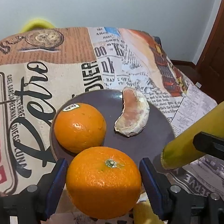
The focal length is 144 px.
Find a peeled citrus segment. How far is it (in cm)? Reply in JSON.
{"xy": [133, 116], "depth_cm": 22.9}
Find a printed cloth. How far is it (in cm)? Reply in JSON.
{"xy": [11, 104], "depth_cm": 23.8}
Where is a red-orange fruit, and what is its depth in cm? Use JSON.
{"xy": [103, 191], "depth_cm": 8.9}
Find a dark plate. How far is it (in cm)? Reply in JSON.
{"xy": [155, 137], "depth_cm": 22.5}
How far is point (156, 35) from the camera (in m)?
1.301
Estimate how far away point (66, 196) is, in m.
0.159
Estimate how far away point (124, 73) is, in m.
0.336
